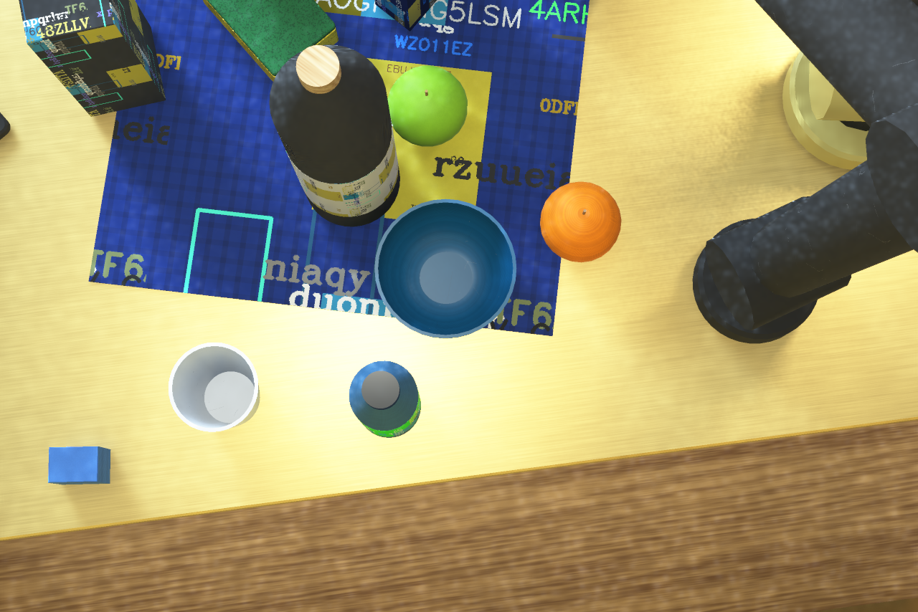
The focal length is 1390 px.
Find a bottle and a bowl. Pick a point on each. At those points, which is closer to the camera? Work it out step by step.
Bottle: at (385, 398), depth ≈ 110.0 cm
Bowl: at (445, 269), depth ≈ 125.2 cm
Comparison: 110.0 < 125.2
Closer to the camera: bottle
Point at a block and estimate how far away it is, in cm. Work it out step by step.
Position in the image: (79, 465)
Edge pixels: (49, 465), (110, 465)
Apparent span = 110 − 49 = 61 px
True span ≈ 5.1 cm
Distance = focal length × true span / apparent span = 1390 × 5.1 / 61 = 116.2 cm
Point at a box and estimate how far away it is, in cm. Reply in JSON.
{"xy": [96, 51], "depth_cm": 113.5}
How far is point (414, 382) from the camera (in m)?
1.143
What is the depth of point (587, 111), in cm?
128.2
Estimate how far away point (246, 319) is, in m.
1.251
